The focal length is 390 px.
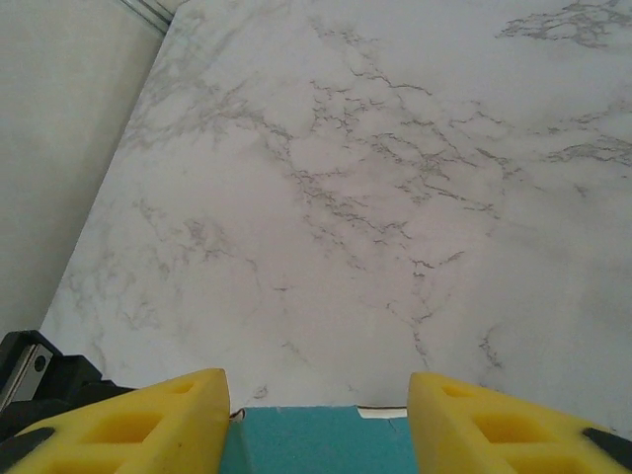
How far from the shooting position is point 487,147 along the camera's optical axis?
0.213 metres

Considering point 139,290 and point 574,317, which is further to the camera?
point 139,290

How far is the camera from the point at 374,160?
0.262 metres

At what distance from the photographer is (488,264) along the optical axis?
194 millimetres

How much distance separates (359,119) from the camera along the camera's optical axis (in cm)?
28.3

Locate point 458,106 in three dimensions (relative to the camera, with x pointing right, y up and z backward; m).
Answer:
(0.086, 0.081, -0.233)

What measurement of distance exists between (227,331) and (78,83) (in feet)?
1.743

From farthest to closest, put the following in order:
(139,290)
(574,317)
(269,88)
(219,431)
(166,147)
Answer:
1. (166,147)
2. (139,290)
3. (269,88)
4. (574,317)
5. (219,431)

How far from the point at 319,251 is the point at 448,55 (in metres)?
0.153

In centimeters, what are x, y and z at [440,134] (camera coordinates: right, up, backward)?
(7.6, 6.4, -23.5)

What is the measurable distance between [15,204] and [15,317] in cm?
17.4

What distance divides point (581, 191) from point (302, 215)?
17.3 centimetres

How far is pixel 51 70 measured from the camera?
0.575m

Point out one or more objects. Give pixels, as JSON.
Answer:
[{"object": "turquoise panel", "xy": [316, 444]}]

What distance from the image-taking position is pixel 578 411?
0.154 m

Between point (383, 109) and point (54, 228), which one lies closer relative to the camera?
point (383, 109)

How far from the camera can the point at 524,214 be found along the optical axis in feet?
0.624

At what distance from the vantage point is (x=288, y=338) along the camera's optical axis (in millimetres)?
261
